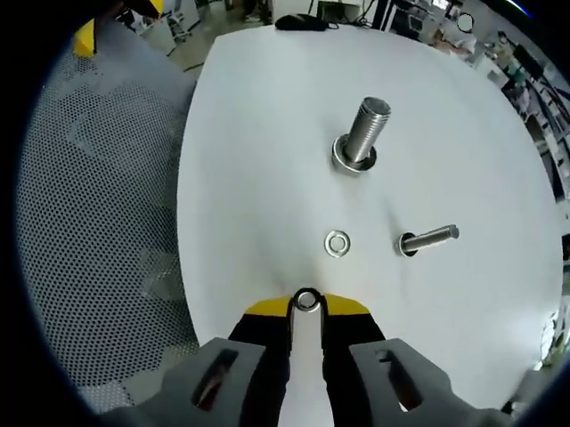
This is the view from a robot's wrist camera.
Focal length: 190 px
Query: What is the depth value of the small metal washer located at (335, 235) (cm)?
Result: 14.2
Query: In the real world, how wide is the small metal washer located at (335, 235) (cm)?
Result: 2.0
